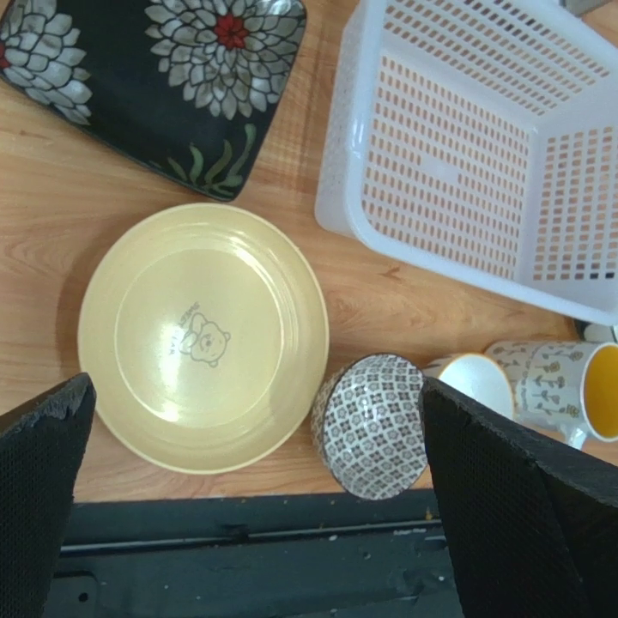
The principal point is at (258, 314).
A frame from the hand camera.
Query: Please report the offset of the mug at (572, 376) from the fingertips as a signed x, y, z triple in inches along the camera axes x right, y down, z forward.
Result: (10.7, 1.4, 12.9)
